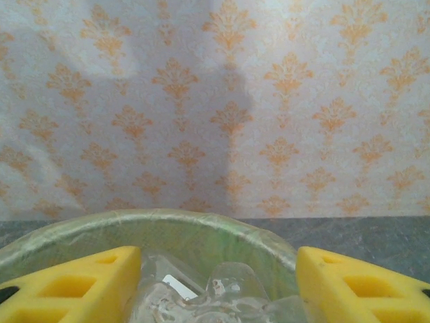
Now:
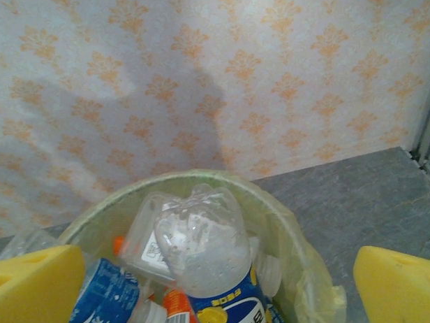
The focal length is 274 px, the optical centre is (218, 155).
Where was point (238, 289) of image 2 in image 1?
out of view
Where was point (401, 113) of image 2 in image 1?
out of view
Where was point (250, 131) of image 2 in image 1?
[271, 159]
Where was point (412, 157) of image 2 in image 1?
out of view
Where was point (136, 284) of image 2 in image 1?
out of view
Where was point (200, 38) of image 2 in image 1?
[245, 24]
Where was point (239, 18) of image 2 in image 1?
[303, 9]
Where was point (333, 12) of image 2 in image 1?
[424, 33]
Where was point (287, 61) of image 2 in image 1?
[345, 82]
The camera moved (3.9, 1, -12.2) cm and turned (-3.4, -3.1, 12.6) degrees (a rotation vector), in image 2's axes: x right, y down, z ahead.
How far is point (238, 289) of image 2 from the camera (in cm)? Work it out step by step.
In image 1: out of view, so can't triangulate
Depth ≈ 18.7 cm
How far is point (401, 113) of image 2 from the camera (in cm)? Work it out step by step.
In image 1: out of view, so can't triangulate
Depth ≈ 54.4 cm
